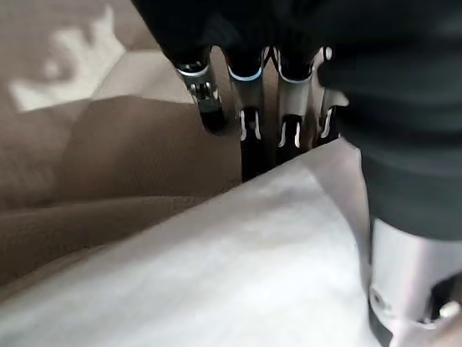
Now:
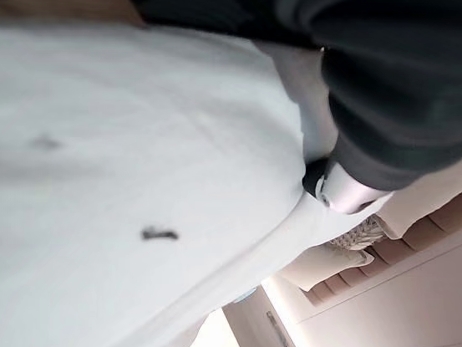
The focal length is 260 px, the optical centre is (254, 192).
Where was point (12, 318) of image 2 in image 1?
out of view
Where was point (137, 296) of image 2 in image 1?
out of view
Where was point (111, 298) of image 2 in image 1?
out of view
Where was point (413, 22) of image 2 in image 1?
on the gripper
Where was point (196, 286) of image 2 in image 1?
out of view
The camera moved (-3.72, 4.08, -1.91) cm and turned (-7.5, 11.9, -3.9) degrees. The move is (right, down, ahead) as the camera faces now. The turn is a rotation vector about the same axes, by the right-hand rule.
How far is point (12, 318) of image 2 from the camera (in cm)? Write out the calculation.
Same point in image 1: out of view, so can't triangulate
Depth ≈ 9.8 cm
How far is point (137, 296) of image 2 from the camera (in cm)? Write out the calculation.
Same point in image 1: out of view, so can't triangulate
Depth ≈ 11.4 cm
